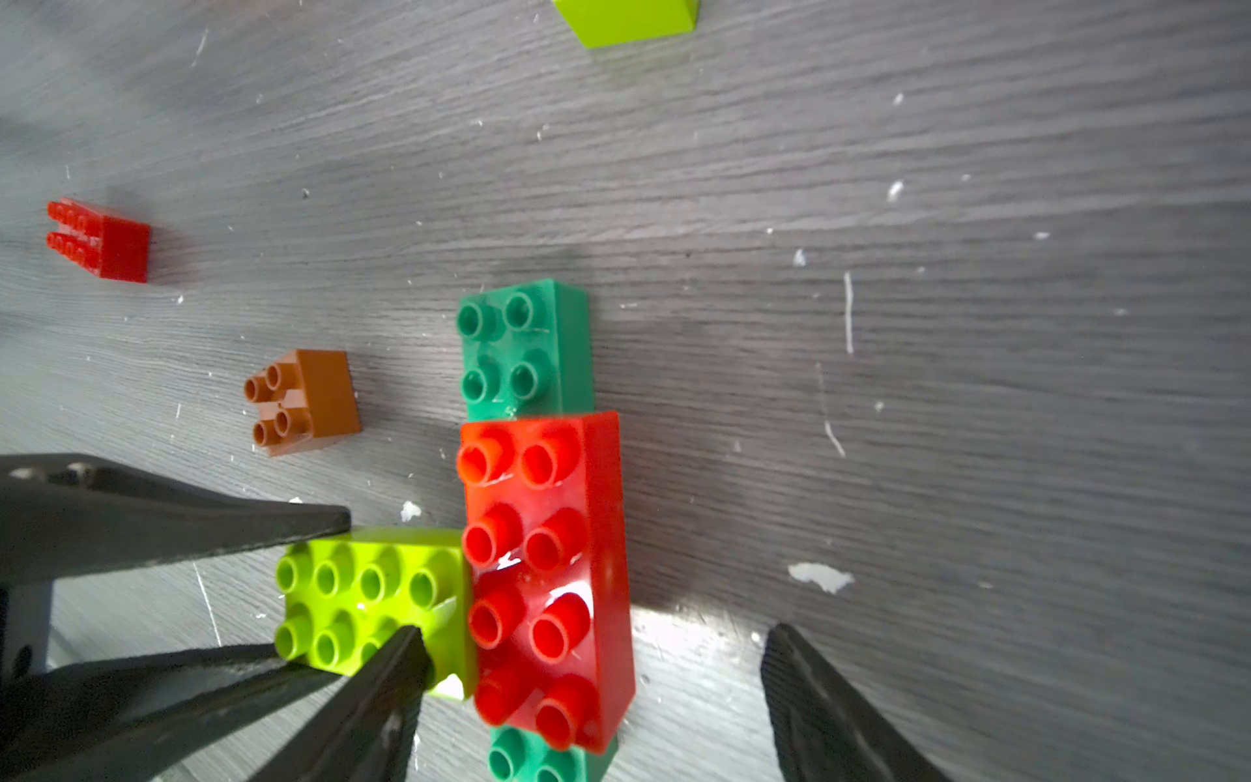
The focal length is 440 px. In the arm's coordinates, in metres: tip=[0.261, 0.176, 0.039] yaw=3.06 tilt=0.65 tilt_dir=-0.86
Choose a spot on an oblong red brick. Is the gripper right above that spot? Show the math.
Oblong red brick: pixel (548, 562)
Where the gripper would land: (605, 644)
Offset right in the picture ≈ -0.009 m
Offset up in the picture ≈ 0.018 m
Picture right, in the arm's axes = (cos(yaw), sin(yaw)) = (cos(3.06), sin(3.06)) = (-0.997, 0.082)
Picture up, in the arm's axes = (-sin(yaw), cos(yaw)) = (-0.082, -0.997)
Move = offset right × picture right + offset up × picture up = -0.009 × (-0.997, 0.082) + 0.018 × (-0.082, -0.997) = (0.007, -0.019) m
Goal = tip + move = (0.261, 0.176) + (0.007, -0.019) = (0.268, 0.157) m
Length of the move = √(0.007² + (-0.019)²) = 0.02025 m
Lined up (within 0.02 m)? 0.02025 ≥ 0.02, so no
